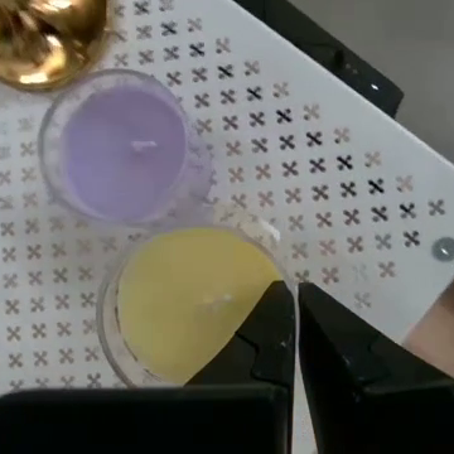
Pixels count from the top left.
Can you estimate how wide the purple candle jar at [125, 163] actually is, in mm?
roughly 53 millimeters

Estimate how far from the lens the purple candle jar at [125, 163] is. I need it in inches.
roughly 5.5 inches

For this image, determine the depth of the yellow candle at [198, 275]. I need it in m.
roughly 0.112 meters

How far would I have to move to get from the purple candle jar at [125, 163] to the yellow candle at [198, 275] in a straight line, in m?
roughly 0.054 meters

